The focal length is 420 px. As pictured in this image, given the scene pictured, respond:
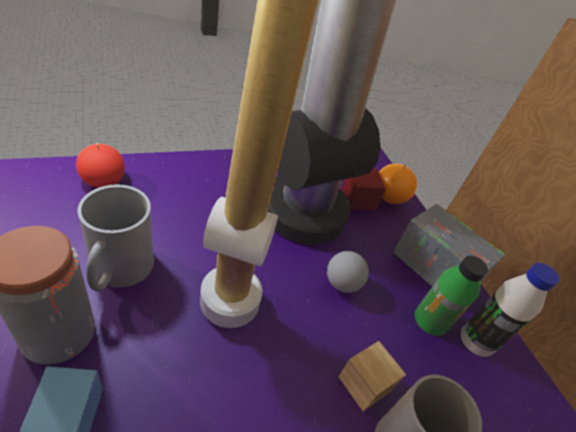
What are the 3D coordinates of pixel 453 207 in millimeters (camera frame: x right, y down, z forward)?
(456, -24, 1159)

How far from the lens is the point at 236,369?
486 mm

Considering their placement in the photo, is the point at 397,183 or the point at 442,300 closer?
the point at 442,300

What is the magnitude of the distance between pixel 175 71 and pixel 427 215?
6.083 feet

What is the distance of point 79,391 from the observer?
39.4 centimetres

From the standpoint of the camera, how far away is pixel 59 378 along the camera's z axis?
1.310 ft

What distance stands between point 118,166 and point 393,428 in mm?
501

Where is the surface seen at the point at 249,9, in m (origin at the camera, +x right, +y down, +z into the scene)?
(-0.232, -1.255, 2.546)

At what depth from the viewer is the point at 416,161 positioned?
77.53 inches

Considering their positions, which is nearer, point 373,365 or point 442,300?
point 373,365

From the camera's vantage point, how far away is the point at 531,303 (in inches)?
18.93

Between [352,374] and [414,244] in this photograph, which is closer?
[352,374]

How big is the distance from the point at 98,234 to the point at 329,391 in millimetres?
317

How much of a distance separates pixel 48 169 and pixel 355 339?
1.732 feet

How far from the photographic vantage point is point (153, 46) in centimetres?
228.2

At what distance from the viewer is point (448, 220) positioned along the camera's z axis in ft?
2.060

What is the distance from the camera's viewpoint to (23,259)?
1.216ft
